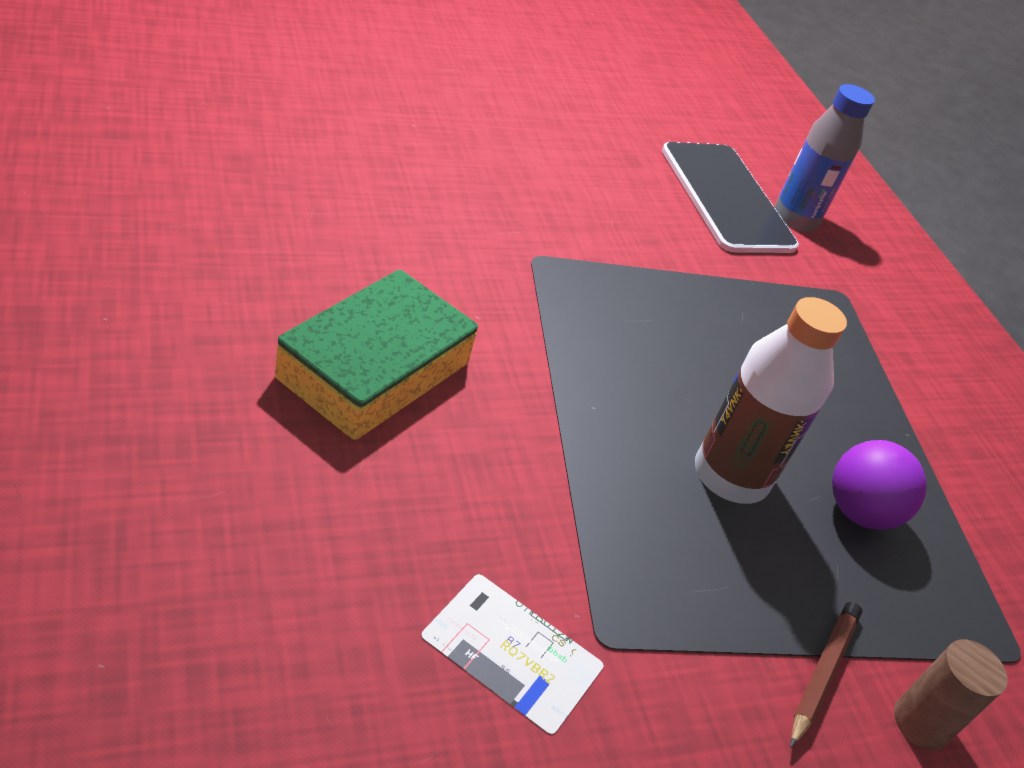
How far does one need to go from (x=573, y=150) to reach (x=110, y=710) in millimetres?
623

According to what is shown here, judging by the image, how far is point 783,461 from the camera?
64.7 cm

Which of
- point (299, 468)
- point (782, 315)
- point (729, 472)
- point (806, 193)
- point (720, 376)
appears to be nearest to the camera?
point (299, 468)

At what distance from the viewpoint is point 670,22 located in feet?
3.863

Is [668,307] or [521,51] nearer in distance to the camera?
[668,307]

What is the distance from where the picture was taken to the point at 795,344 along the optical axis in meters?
0.597

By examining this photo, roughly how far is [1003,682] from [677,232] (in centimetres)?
45.4

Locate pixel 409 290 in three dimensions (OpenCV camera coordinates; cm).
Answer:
(-6.8, -6.2, 69.3)

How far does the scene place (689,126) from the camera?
1.014 meters

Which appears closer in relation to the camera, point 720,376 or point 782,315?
point 720,376

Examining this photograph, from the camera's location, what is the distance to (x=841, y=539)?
66.6 centimetres

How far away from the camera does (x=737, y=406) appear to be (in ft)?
2.071

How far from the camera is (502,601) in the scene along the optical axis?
1.895 feet

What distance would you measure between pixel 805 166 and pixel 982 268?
1657 mm

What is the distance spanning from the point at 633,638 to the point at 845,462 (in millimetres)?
189

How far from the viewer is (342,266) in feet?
2.465

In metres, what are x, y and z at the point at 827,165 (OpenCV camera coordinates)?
(0.264, -0.183, 0.876)
